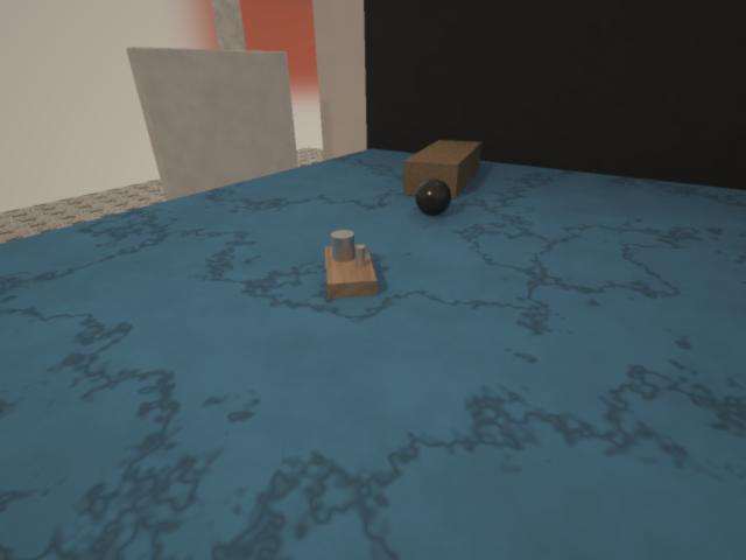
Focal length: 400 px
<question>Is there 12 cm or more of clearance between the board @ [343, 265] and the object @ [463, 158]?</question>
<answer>Yes</answer>
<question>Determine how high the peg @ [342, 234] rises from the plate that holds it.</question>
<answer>2 cm</answer>
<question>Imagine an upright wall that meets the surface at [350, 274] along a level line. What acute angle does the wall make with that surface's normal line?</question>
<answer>0 degrees</answer>
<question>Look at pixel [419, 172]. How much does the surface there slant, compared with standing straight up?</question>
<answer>0 degrees</answer>
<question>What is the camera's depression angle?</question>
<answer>28 degrees</answer>
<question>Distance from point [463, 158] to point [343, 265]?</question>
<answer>31 cm</answer>
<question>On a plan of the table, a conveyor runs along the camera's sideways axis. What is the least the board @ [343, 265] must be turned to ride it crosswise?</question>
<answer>7 degrees</answer>
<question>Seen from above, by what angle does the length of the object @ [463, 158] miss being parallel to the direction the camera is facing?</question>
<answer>23 degrees</answer>
